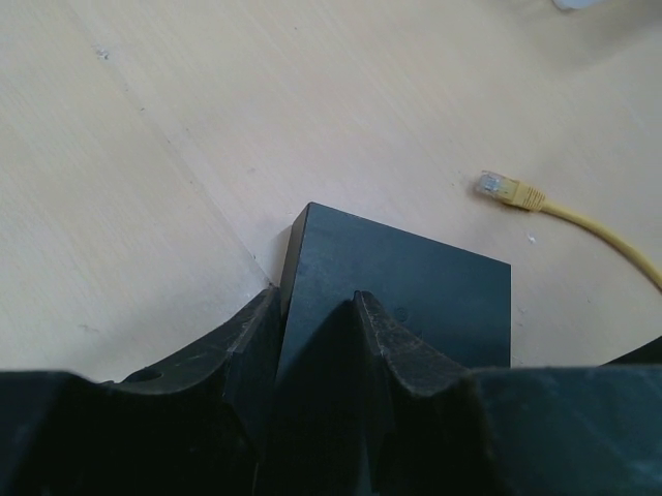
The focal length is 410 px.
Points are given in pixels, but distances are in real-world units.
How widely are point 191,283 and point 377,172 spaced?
10.4 cm

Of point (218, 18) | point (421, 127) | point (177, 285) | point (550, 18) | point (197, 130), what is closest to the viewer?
point (177, 285)

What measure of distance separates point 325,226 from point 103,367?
0.300ft

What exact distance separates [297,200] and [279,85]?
6.1cm

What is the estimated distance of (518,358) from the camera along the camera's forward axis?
0.202 m

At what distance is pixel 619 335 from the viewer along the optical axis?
9.15 inches

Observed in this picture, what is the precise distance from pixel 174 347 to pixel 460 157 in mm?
176

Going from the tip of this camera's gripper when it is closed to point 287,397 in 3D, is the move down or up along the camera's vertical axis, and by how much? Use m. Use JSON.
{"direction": "down", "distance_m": 0.030}

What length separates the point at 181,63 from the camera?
181mm

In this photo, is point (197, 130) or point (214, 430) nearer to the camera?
point (214, 430)

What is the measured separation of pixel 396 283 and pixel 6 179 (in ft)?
0.482

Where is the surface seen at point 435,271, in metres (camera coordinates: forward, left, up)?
(0.163, -0.041, -0.007)

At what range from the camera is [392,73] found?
0.741 ft

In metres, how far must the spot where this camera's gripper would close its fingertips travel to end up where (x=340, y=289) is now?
0.009

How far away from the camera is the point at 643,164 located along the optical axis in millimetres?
290

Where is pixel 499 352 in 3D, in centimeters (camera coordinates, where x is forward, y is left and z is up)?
(16.3, -6.7, -4.0)

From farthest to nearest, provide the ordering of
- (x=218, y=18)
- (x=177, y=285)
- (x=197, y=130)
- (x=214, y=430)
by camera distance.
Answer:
1. (x=218, y=18)
2. (x=197, y=130)
3. (x=177, y=285)
4. (x=214, y=430)

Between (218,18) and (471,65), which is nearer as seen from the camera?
(218,18)

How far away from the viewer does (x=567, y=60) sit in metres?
0.292

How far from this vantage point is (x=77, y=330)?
0.138m

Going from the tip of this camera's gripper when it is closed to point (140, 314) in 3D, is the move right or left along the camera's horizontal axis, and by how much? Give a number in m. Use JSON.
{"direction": "left", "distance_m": 0.065}

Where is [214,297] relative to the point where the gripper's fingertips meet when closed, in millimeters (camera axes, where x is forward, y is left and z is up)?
(8, 41, -1)

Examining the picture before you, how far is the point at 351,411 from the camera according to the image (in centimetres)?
13.6

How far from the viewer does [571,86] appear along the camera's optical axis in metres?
0.285

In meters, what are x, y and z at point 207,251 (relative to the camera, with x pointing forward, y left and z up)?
(0.162, 0.051, 0.001)

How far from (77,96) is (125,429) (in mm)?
161
